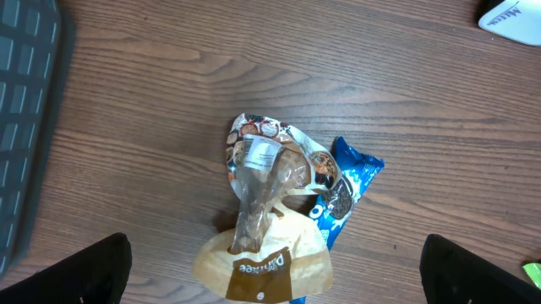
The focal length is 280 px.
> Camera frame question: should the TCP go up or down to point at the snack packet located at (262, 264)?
Down
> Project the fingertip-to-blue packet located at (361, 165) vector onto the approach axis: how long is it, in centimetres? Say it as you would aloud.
Nineteen centimetres
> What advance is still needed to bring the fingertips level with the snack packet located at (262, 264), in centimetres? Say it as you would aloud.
Fourteen centimetres
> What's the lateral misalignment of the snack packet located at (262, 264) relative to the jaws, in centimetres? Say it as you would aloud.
Left by one centimetre
